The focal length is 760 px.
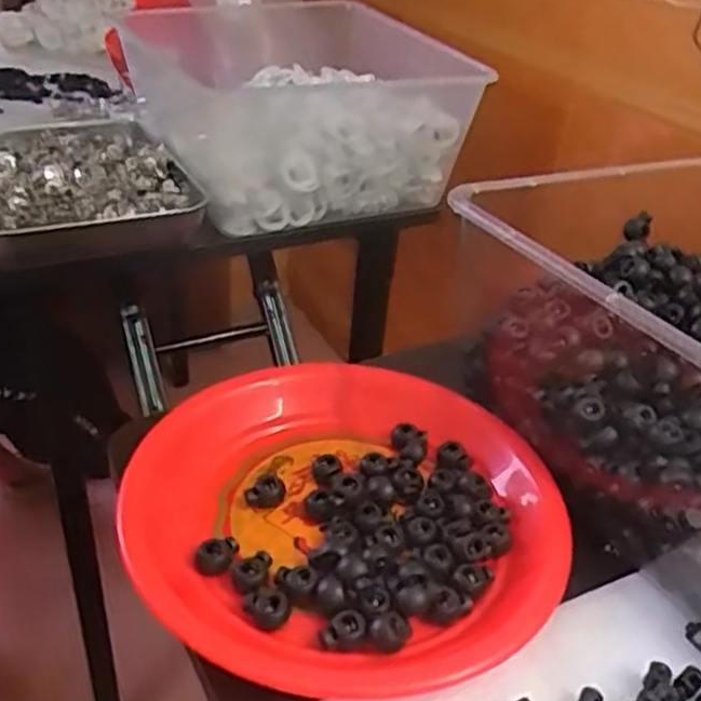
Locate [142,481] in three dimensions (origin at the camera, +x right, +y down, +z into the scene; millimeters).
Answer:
(-110, 69, 402)

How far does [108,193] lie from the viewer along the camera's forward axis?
0.662m

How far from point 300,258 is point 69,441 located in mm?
1118

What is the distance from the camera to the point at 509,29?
3.323 feet

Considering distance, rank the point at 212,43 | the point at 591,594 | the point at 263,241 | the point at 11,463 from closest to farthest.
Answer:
the point at 591,594, the point at 263,241, the point at 212,43, the point at 11,463

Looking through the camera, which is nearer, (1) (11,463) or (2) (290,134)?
(2) (290,134)

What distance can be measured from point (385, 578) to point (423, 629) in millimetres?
31

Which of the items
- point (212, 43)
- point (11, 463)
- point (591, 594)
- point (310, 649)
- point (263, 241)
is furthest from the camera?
point (11, 463)

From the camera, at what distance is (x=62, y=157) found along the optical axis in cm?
71.5

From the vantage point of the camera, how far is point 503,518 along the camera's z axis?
42.2 centimetres

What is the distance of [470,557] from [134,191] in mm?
466

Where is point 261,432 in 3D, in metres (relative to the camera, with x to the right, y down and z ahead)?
(-0.056, 0.052, 0.479)

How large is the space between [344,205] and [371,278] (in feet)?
0.417

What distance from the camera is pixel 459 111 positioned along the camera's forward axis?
72.7 cm

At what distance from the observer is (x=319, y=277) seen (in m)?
2.188

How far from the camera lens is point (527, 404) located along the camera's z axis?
0.452 m

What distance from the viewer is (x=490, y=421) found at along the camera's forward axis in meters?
0.477

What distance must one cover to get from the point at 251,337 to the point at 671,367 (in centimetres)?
54.4

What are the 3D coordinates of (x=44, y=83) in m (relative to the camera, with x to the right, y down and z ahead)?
(-0.405, -0.354, 1.011)

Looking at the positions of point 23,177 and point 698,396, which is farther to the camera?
point 23,177

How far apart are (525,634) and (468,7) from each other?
91.9cm

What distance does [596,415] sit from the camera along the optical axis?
1.339 feet
